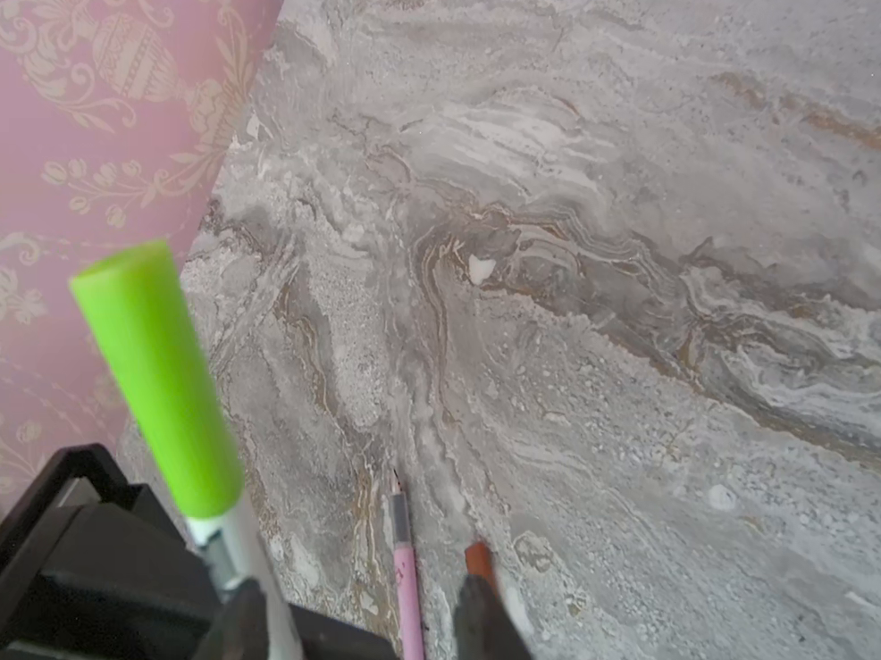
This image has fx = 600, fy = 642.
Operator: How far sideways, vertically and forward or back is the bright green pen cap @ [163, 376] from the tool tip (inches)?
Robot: 1.0 inches to the left / 1.6 inches up / 0.1 inches forward
